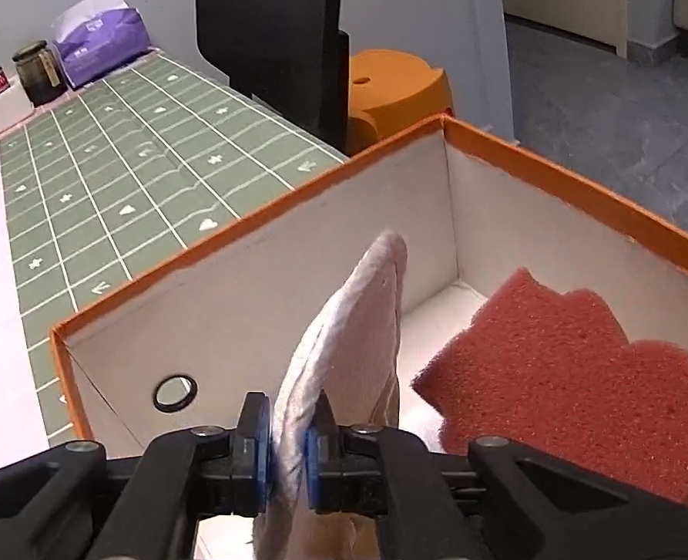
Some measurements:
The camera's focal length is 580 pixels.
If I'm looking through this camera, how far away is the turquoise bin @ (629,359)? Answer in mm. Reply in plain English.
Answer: This image doesn't seem to have a turquoise bin in it.
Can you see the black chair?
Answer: yes
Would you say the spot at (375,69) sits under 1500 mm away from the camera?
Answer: yes
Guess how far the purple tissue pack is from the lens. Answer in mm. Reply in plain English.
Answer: Close to 801 mm.
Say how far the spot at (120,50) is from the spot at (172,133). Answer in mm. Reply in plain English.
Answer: Straight line: 355 mm.
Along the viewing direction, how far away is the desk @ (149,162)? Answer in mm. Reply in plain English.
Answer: About 559 mm from the camera.
